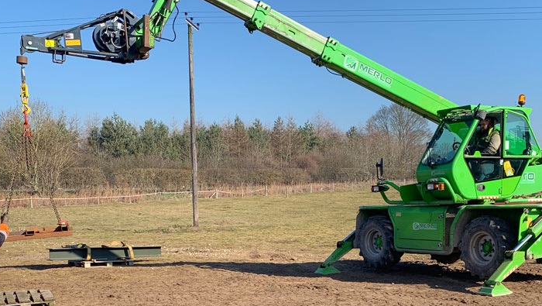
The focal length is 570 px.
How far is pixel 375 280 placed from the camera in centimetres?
1088

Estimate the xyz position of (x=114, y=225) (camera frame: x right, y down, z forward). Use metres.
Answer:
(-7.53, 3.49, 27.77)

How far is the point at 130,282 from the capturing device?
1124 centimetres

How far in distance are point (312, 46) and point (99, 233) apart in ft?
50.5

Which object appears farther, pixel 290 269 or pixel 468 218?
pixel 290 269

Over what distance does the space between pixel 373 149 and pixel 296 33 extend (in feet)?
216

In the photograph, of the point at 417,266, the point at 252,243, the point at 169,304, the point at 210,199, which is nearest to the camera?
the point at 169,304

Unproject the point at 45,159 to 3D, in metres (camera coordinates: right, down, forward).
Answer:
(-9.69, 0.27, 24.88)

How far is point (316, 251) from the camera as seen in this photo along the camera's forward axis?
16224 mm

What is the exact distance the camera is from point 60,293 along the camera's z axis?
10235 mm

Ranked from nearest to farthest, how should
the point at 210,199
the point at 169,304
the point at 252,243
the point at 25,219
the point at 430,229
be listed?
the point at 169,304
the point at 430,229
the point at 252,243
the point at 25,219
the point at 210,199

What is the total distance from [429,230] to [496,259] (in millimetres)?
1463

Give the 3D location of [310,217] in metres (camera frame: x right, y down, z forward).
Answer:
(2.11, 3.47, 30.63)

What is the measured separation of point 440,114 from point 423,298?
3.91 m

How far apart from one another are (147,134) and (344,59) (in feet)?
200

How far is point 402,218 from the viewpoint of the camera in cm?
1109

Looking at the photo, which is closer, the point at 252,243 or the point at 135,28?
the point at 135,28

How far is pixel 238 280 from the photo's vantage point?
1108 centimetres

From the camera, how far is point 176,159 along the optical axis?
69.5m

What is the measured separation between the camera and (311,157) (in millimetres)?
77304

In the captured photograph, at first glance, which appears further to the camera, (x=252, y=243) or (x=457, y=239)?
(x=252, y=243)

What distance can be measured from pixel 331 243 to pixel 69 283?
896 cm

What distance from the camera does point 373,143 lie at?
254 ft
